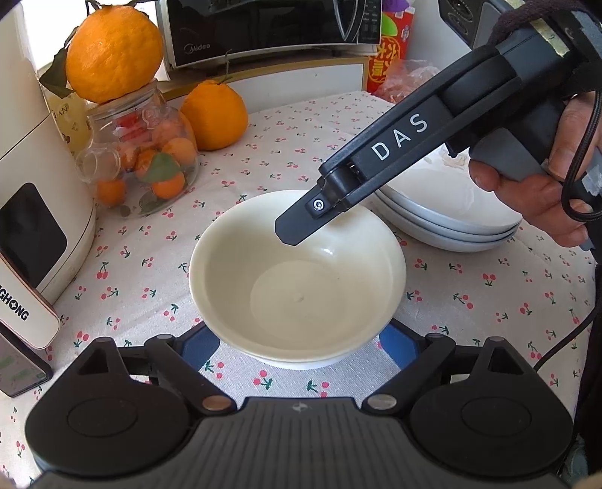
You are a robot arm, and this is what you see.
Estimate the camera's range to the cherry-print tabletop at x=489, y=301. Somewhere near 18 centimetres.
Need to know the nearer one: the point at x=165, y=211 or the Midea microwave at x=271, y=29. It looks like the point at x=165, y=211 is nearer.
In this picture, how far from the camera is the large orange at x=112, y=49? Depth: 13 centimetres.
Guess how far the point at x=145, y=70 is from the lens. The depth is 17 centimetres.
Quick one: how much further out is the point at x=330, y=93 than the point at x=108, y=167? I'd say 34 centimetres.
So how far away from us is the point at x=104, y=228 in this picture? 24 centimetres or so.
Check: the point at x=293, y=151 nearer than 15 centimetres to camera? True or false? false
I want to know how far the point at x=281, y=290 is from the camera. Roughly 17 centimetres.
